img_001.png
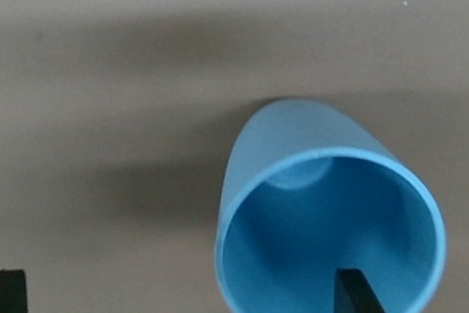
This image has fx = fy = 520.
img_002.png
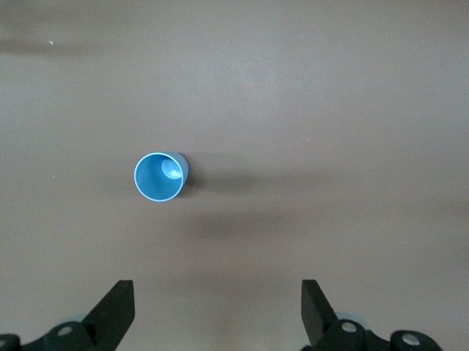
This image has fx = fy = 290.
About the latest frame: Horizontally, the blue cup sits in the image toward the left.
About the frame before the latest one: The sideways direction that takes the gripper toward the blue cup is right.
